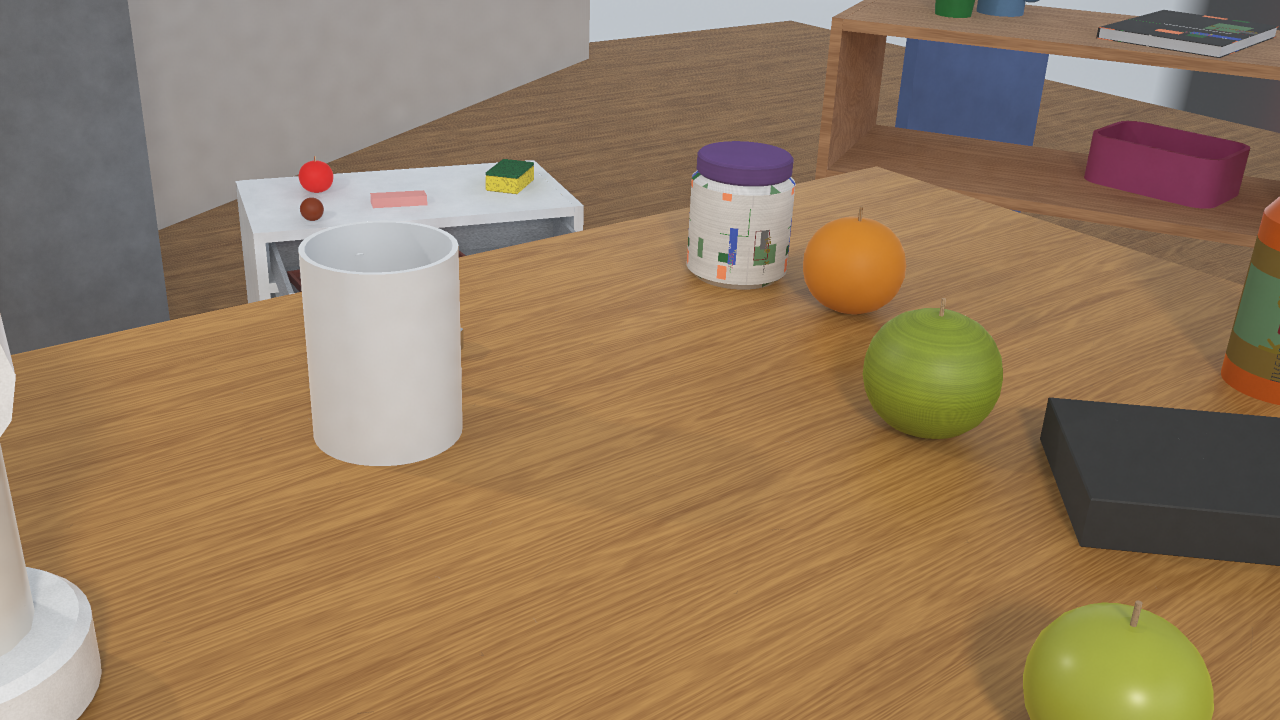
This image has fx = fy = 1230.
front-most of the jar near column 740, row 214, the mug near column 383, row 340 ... mug
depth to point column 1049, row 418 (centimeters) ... 70
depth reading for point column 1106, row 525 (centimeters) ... 61
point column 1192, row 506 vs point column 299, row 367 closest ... point column 1192, row 506
